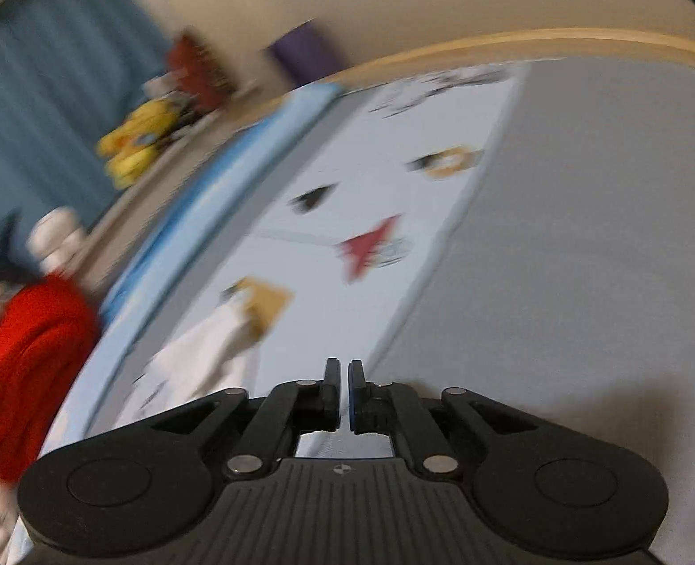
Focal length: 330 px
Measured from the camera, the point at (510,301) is twenty centimetres away.
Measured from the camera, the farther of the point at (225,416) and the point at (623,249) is the point at (623,249).
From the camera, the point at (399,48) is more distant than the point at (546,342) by seventy-three centimetres.
